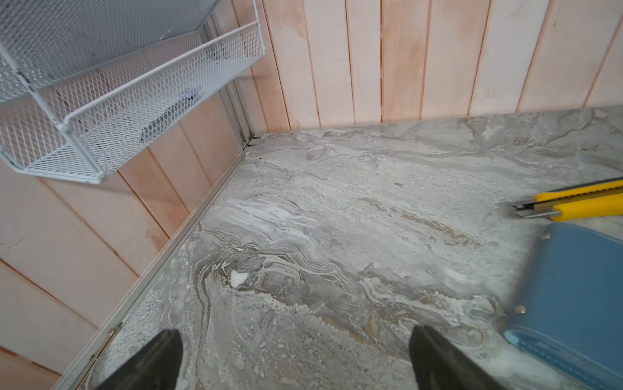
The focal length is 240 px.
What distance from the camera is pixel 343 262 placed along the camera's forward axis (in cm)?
24.1

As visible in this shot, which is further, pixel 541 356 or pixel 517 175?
pixel 517 175

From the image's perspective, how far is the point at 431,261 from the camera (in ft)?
0.738

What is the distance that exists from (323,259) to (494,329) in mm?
137

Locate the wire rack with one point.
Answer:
(104, 87)

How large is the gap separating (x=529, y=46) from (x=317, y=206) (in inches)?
14.40

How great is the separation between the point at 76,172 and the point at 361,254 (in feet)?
0.866

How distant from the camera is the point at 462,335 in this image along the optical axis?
0.581ft

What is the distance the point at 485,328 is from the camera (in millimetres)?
177

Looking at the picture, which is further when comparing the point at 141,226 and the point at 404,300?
the point at 141,226

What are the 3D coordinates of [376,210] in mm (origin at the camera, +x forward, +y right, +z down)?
(283, 72, 16)

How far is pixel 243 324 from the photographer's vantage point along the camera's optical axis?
0.212 m

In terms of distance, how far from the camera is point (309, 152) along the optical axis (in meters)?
0.401

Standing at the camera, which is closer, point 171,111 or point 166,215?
point 171,111

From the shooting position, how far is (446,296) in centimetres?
19.9

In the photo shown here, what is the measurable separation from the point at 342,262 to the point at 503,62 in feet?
1.230

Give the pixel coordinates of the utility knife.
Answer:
[591, 198]

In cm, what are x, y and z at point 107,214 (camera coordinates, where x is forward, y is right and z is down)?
(30.2, -26.7, 2.4)

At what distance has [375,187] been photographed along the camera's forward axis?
312 millimetres
